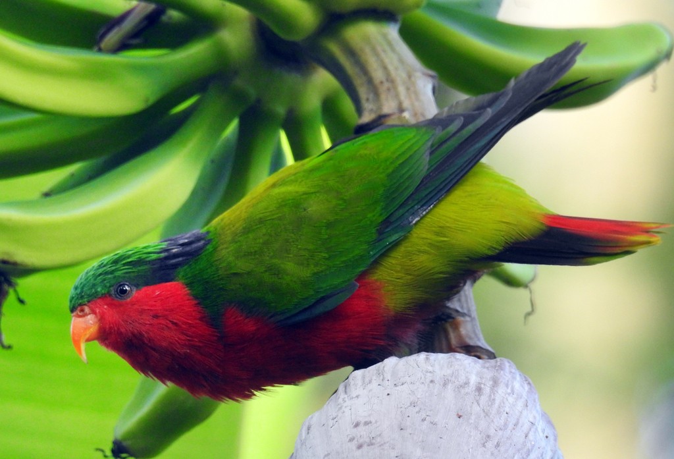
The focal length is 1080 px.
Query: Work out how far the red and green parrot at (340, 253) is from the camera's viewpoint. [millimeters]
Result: 327 mm
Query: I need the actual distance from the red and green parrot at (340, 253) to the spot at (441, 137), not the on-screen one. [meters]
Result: 0.05 m
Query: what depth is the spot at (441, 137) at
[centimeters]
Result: 33 cm
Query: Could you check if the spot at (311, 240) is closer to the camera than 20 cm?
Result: no
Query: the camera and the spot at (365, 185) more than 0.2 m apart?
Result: yes
